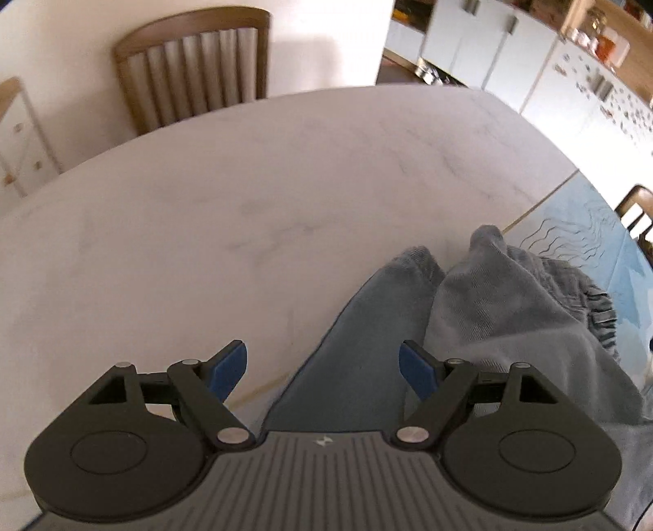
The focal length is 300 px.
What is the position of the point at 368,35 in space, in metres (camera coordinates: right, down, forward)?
(0.152, -0.874, 0.871)

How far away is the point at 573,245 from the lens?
0.288 metres

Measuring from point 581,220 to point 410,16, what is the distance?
2.453 meters

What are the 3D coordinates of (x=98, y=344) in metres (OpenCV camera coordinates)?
(-0.163, 0.051, 0.170)

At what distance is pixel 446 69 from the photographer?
1.755 m

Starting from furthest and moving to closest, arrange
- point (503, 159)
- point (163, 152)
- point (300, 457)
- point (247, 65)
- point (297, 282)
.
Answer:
point (247, 65), point (503, 159), point (163, 152), point (297, 282), point (300, 457)

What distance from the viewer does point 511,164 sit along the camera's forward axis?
344 mm

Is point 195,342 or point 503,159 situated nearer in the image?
point 195,342

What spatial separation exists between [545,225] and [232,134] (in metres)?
0.369

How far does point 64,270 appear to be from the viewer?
191mm

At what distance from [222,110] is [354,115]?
0.160m

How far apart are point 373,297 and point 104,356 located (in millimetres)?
197

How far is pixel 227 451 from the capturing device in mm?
52

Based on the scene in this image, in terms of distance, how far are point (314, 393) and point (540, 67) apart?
7.113ft

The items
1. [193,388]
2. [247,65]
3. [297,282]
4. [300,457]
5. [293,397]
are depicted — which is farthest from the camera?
[247,65]

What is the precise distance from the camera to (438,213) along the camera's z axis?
27.0 centimetres

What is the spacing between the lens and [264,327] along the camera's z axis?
0.647 ft

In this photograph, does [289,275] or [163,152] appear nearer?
[289,275]

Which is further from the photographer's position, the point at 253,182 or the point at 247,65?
the point at 247,65

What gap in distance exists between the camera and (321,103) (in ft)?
1.119

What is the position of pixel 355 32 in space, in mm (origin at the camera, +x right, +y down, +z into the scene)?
(102, -856, 839)

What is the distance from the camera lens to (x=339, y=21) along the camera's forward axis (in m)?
0.777

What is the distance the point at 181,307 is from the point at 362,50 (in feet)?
3.762
